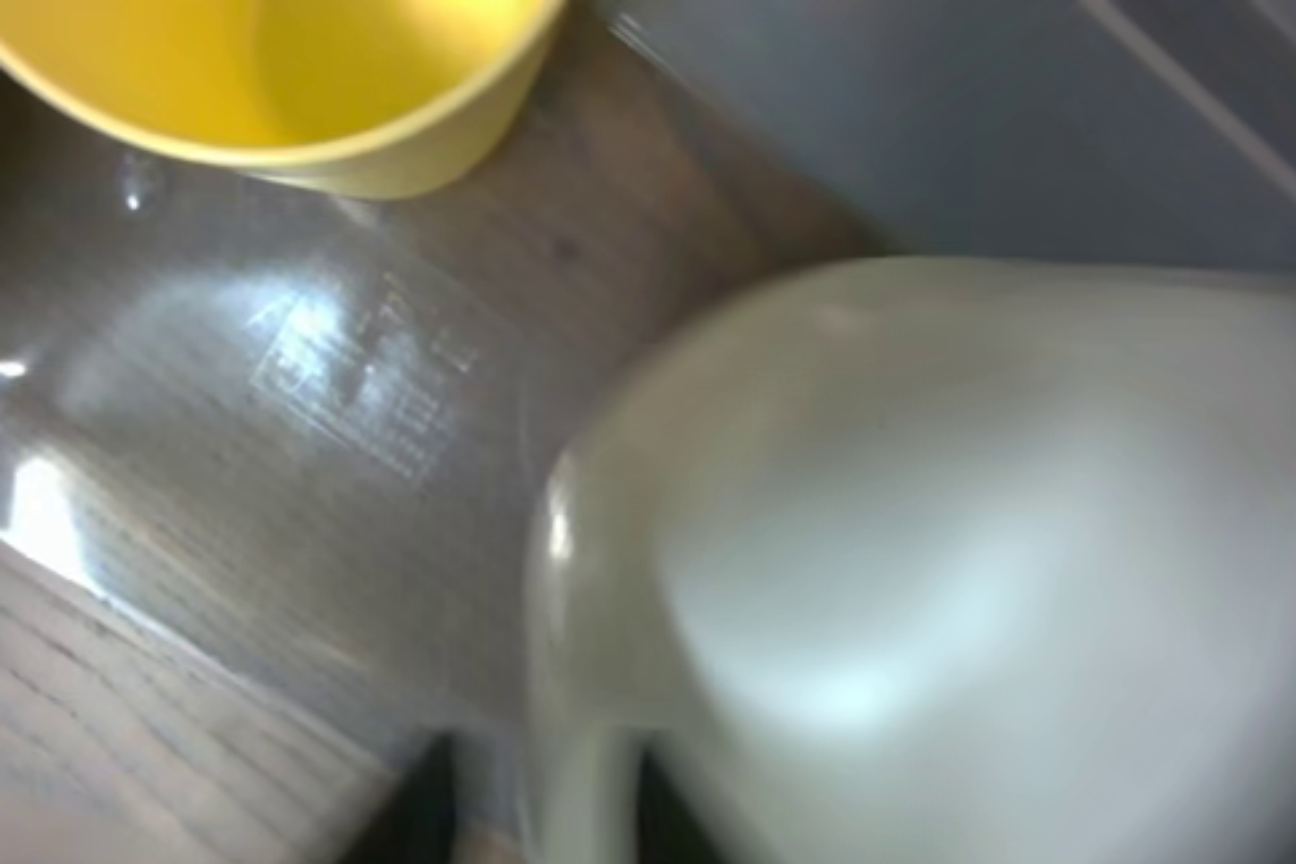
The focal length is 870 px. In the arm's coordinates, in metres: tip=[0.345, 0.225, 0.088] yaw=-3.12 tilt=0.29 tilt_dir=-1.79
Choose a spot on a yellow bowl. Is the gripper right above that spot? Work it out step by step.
Yellow bowl: at (336, 95)
Going straight down, the gripper lands at: (504, 574)
Gap right in the image ≈ -0.032 m
Gap up in the image ≈ 0.098 m
Image right, in the arm's axes = (cos(yaw), sin(yaw)) = (cos(-3.12), sin(-3.12)) = (-1.000, -0.022)
Image up, in the arm's axes = (-sin(yaw), cos(yaw)) = (0.022, -1.000)
Move = gap right × image right + gap up × image up = -0.032 × (-1.000, -0.022) + 0.098 × (0.022, -1.000) = (0.034, -0.097) m
Goal = tip + move = (0.345, 0.225) + (0.034, -0.097) = (0.379, 0.128) m
Distance to move = √(0.034² + (-0.097)²) = 0.103 m
Lined up (within 0.02 m)? 0.103 ≥ 0.02, so no
